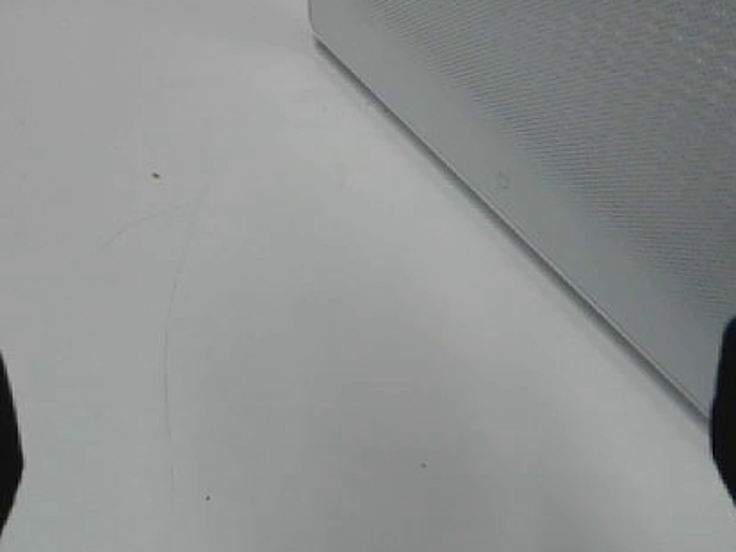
- Can you tell how much farther the camera is from the surface at x=637, y=349 than from the surface at x=592, y=79 (cm)? Leave out the unit.
= 7.7
- Which has the lower depth value, the surface at x=77, y=545 or the surface at x=334, y=271?
= surface at x=77, y=545
- Distance of the surface at x=492, y=246 from the lens (cm)? Leave out the unit.
= 44.5
- Along the viewing direction, how far away is the surface at x=389, y=330 (cm)? Leave out the unit.
= 41.6
- From the viewpoint of this shot, is the surface at x=583, y=266 under 60 cm away?
= Yes
- Estimate, in the real 3D scene, the distance from the surface at x=583, y=266 to the surface at x=389, y=330. Answer in cm. Leave out the unit.
= 9.5
